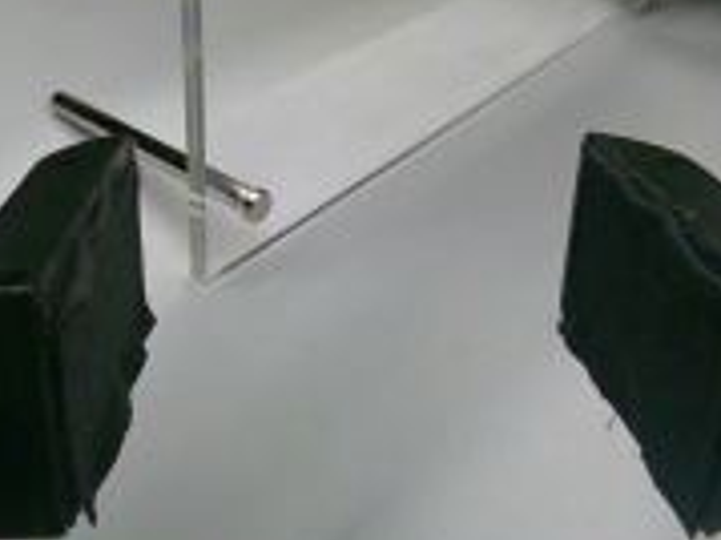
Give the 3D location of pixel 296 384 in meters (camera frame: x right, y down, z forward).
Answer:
(-0.013, 0.023, 0.175)

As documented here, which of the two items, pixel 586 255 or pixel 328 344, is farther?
pixel 328 344

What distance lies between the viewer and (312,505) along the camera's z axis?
0.16m

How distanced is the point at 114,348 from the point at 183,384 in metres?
0.08

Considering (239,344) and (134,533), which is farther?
(239,344)

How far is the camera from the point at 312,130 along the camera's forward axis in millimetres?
236

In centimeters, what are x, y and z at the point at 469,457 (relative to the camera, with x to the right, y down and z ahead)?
(2.1, 3.6, 17.2)

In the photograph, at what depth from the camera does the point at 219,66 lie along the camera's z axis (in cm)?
24.7

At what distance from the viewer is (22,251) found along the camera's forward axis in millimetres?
77

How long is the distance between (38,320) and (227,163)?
0.489 feet

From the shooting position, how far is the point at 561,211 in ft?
0.78

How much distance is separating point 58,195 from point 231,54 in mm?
174

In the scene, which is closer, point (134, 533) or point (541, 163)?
point (134, 533)

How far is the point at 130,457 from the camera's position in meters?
0.15

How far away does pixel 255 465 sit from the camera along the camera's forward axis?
0.523 feet

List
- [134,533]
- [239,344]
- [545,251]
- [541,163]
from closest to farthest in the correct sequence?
[134,533] → [239,344] → [545,251] → [541,163]

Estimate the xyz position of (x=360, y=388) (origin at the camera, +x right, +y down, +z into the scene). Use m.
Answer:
(0.000, 0.024, 0.178)

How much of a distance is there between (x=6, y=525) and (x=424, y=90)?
20.8 centimetres

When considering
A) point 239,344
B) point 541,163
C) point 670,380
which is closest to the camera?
point 670,380

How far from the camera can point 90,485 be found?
0.277 ft

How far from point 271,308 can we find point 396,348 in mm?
28

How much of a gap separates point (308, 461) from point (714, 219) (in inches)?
3.79

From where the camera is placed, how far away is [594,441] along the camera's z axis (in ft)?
0.60
